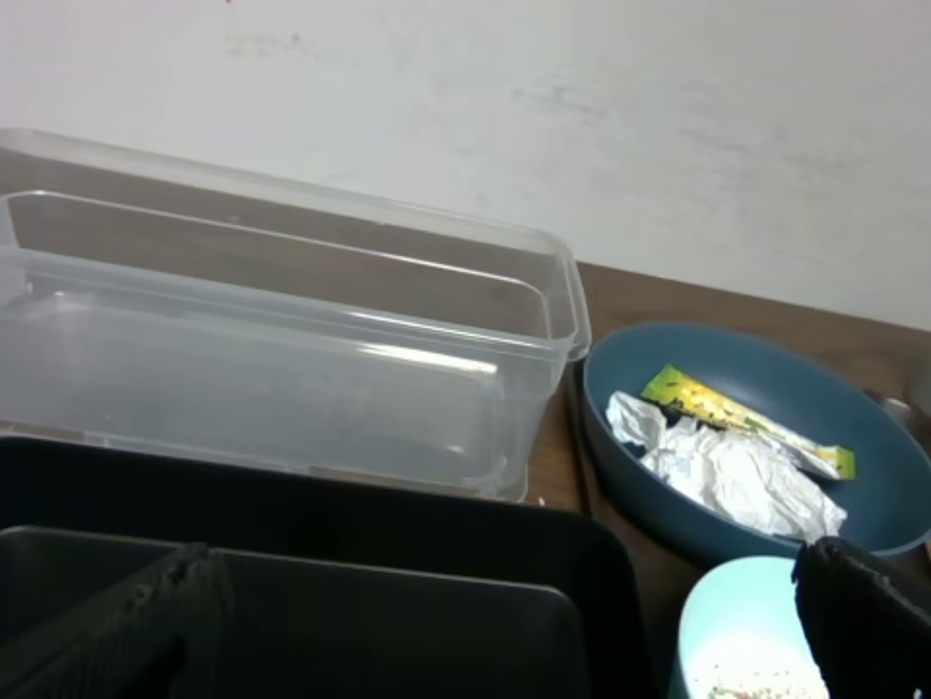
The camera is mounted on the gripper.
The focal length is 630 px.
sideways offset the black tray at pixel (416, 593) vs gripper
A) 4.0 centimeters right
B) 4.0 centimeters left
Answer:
B
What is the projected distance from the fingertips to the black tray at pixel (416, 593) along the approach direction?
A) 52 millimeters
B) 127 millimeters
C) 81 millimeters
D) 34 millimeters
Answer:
B
